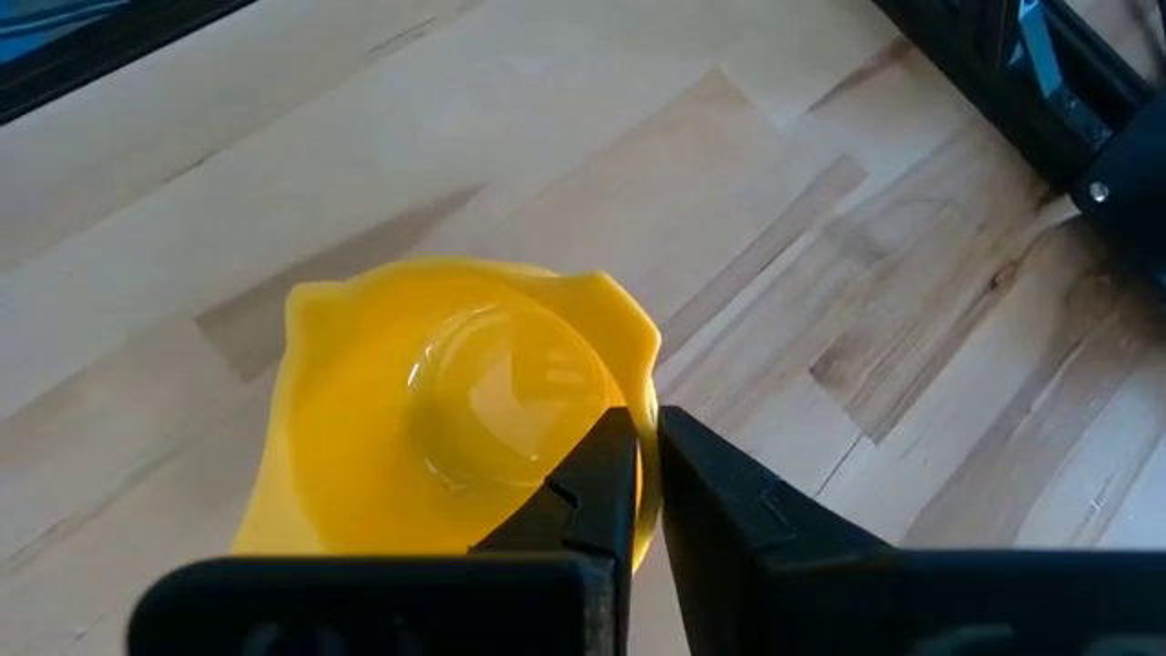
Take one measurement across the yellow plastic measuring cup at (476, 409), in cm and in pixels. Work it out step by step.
True span ≈ 6.8 cm
Opposite edges: (273, 403), (655, 416)
Span in pixels = √((655 − 273)² + (416 − 403)²) = 382 px
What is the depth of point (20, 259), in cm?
20.6
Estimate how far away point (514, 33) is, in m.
0.27
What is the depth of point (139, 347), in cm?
20.6
